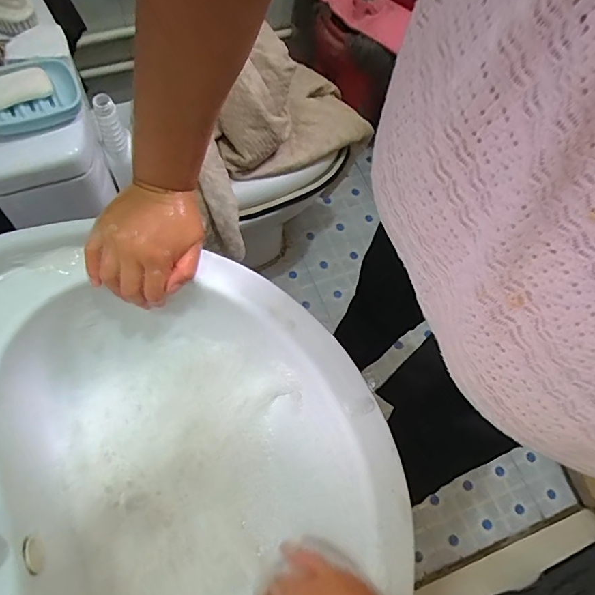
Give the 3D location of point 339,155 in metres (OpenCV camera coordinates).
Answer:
(0.079, -0.284, 0.948)

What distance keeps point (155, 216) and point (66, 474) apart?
28.6cm

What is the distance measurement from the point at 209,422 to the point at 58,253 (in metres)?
0.234

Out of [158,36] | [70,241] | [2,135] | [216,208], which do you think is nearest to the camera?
[158,36]

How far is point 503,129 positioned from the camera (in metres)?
0.195

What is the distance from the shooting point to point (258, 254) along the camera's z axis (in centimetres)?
130.2

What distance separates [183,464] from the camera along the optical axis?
461mm

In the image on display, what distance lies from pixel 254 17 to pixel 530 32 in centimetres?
19.2

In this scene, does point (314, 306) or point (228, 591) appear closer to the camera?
point (228, 591)

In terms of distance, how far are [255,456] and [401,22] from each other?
3.648ft

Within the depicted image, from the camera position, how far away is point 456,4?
202 mm

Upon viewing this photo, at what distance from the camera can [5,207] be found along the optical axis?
0.581 m

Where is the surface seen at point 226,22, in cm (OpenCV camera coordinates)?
(-4.7, -17.5, 29.8)

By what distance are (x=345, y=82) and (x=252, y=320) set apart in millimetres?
1057

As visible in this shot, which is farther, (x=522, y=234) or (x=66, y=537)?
(x=66, y=537)

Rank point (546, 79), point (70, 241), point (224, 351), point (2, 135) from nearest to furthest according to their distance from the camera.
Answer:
point (546, 79)
point (70, 241)
point (224, 351)
point (2, 135)

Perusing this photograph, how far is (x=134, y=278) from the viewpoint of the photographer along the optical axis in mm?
396

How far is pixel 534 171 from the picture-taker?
18.4 centimetres

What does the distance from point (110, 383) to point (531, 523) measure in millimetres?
1145

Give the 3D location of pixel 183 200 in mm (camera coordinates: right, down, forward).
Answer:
(-106, -88, 404)

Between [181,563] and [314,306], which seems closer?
[181,563]

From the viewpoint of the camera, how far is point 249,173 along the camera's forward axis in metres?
0.855

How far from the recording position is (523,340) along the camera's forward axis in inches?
8.29
